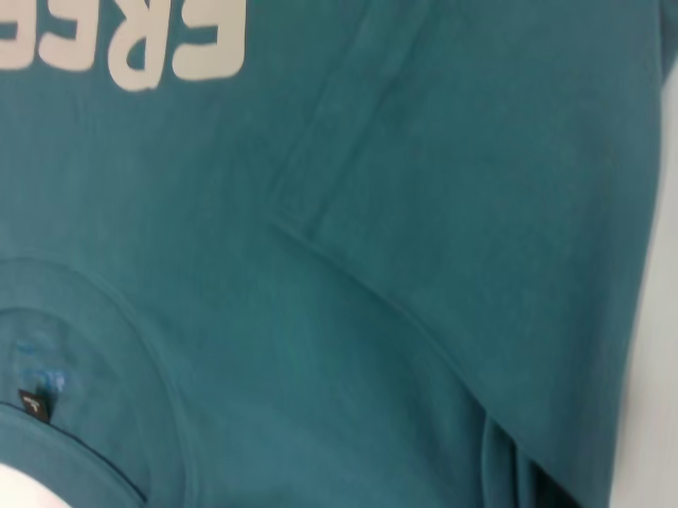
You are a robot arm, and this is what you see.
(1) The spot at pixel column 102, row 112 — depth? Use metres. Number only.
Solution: 0.278
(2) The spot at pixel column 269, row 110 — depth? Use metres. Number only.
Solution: 0.250
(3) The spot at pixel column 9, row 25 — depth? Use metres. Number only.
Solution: 0.298
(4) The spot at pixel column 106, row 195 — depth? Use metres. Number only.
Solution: 0.282
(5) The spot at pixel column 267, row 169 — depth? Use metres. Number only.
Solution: 0.253
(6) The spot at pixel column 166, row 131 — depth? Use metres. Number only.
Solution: 0.266
